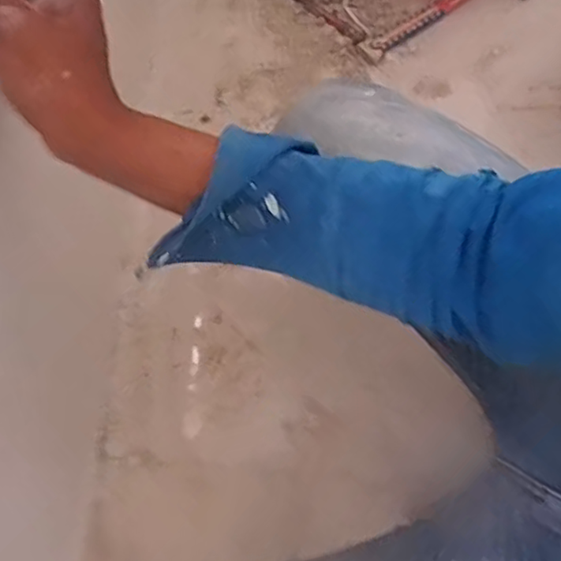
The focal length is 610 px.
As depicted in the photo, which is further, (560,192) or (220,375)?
(220,375)

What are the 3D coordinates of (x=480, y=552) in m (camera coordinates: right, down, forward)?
(0.152, 0.205, 0.495)

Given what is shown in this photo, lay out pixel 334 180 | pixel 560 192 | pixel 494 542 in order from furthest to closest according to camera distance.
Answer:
pixel 494 542 > pixel 334 180 > pixel 560 192

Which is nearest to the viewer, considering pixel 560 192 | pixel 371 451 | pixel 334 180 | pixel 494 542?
pixel 560 192

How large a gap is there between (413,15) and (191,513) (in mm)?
746

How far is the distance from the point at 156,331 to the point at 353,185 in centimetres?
52.5

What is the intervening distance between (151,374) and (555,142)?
632 mm

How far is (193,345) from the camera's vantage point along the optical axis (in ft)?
2.68

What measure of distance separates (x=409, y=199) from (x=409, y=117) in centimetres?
18.5

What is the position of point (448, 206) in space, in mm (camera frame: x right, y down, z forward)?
(93, -41, 339)

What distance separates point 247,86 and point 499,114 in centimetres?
36.6

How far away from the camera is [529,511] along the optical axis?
48.1 centimetres

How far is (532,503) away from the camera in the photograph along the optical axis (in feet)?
1.57

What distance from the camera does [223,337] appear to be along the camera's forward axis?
82.1 centimetres

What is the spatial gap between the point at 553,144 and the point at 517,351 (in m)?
0.59

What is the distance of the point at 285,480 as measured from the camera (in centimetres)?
81.8

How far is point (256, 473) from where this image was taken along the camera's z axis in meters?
0.82

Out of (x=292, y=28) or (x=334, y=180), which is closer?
(x=334, y=180)

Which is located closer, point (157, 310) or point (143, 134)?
point (143, 134)

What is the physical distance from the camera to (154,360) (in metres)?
0.81

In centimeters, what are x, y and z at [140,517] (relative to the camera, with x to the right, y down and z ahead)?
(-17.6, 29.6, 80.6)

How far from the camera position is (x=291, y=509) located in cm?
81.2

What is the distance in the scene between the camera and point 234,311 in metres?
0.82
